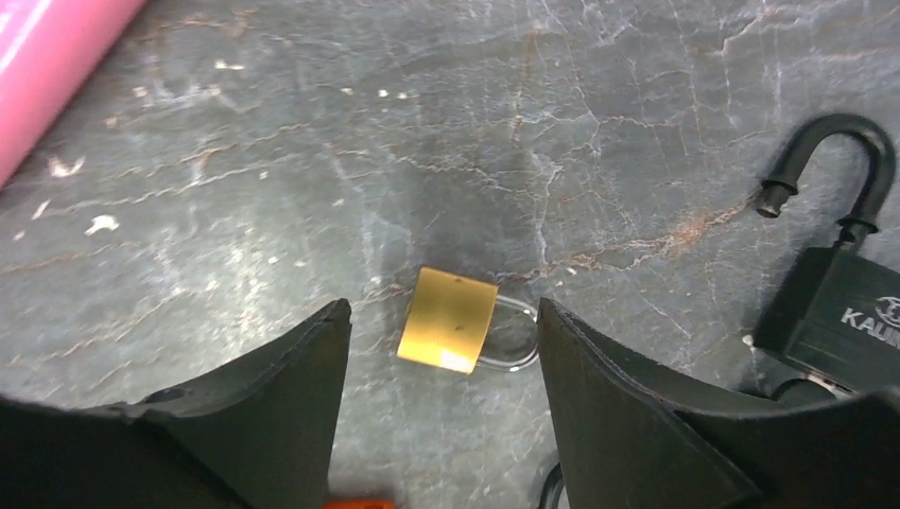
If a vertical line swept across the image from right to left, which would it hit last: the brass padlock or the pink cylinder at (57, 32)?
The pink cylinder.
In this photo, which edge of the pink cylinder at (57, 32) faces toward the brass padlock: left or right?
Right.
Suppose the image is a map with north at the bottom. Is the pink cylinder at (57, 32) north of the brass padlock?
No.
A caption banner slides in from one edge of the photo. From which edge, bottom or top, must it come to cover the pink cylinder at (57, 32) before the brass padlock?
Top.
